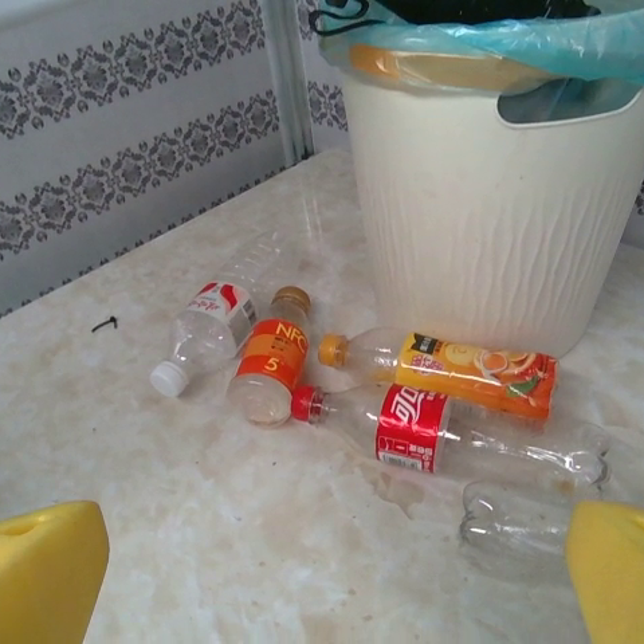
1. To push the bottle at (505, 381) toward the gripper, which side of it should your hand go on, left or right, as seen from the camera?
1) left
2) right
2
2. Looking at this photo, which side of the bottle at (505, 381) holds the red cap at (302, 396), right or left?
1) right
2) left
2
